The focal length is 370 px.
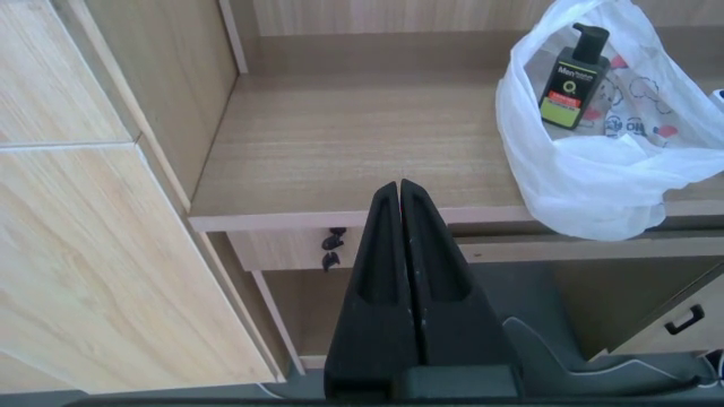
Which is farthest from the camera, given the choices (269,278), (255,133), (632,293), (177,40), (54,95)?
(632,293)

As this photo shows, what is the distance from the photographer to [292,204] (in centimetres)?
44.0

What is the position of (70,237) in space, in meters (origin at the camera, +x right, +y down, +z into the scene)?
(-0.335, 0.032, 0.430)

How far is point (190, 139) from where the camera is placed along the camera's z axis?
438 millimetres

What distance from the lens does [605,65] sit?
47.2 cm

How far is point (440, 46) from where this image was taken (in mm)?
643

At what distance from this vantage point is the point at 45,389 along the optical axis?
736 mm

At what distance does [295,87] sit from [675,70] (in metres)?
0.532

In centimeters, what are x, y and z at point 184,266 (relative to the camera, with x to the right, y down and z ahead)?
(-23.0, 7.5, 49.1)

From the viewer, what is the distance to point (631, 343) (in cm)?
81.4

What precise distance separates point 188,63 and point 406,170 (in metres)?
0.292

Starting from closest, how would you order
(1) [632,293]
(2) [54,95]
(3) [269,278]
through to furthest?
(2) [54,95], (3) [269,278], (1) [632,293]

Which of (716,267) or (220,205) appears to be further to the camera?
(716,267)

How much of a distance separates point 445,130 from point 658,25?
648 millimetres

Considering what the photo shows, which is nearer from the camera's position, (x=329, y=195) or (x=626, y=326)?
(x=329, y=195)

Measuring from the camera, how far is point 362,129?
516 millimetres

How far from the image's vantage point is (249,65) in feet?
1.961

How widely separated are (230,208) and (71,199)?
0.159 meters

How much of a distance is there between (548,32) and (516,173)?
202 millimetres

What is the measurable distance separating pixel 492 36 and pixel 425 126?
0.943 feet

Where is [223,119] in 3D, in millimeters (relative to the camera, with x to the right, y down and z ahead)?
(-192, -130, 529)

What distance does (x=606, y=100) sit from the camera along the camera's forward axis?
0.550 m

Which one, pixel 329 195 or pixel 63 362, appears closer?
pixel 329 195
